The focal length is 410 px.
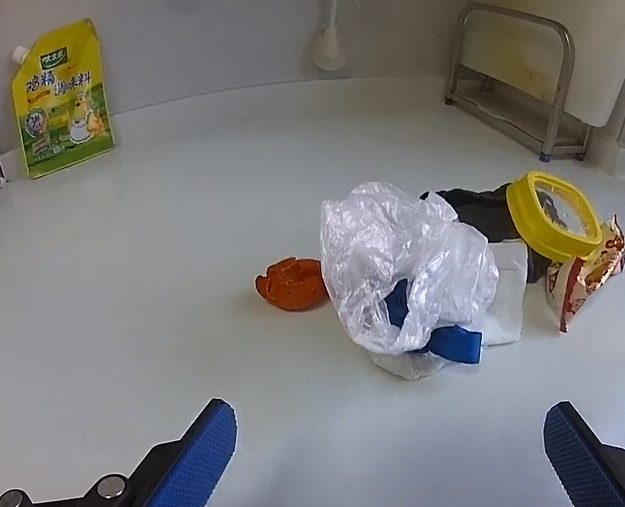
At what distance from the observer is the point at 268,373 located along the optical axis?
0.199m

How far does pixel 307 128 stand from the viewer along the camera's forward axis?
47.1cm

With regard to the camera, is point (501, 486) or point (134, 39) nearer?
point (501, 486)

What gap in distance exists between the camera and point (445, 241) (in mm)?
189

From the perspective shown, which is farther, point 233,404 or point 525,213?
point 525,213

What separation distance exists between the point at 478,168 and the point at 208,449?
1.246 ft

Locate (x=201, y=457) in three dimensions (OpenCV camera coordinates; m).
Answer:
(-0.030, 0.050, 0.091)

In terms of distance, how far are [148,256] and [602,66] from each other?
1.501 ft

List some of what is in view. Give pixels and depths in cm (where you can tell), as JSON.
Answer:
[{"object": "counter", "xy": [126, 380], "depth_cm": 19.7}, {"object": "crumpled clear plastic bag", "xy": [397, 266]}, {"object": "yellow-rimmed lid", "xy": [552, 215]}, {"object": "yellow seasoning pouch", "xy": [61, 98]}, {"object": "orange scrap", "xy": [289, 283], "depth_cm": 22.2}, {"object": "red-and-white snack wrapper", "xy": [586, 273]}]

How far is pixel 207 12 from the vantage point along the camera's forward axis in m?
0.428

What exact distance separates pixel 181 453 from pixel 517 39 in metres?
0.532

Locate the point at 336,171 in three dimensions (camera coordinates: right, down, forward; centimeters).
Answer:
(2.1, -7.8, 37.7)

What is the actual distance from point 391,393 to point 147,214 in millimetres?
255

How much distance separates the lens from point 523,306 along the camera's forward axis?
0.227 meters

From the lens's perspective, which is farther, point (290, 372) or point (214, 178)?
point (214, 178)

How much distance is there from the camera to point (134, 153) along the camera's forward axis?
1.466ft

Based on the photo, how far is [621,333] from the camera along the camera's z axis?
0.202 meters

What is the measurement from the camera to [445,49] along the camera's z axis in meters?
0.534
